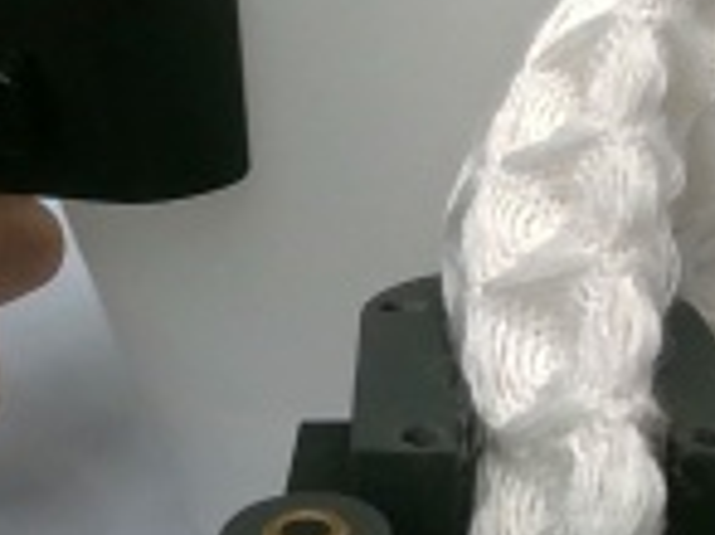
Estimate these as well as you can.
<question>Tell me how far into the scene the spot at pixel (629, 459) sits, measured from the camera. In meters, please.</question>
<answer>0.074 meters</answer>
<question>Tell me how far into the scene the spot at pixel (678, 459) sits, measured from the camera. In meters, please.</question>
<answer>0.076 meters</answer>
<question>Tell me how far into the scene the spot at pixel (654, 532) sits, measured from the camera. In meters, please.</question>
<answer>0.073 meters</answer>
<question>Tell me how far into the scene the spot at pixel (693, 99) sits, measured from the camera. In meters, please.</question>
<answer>0.096 meters</answer>
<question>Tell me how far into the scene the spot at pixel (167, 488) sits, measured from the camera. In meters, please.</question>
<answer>0.234 meters</answer>
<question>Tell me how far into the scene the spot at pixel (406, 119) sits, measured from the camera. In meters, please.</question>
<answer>0.148 meters</answer>
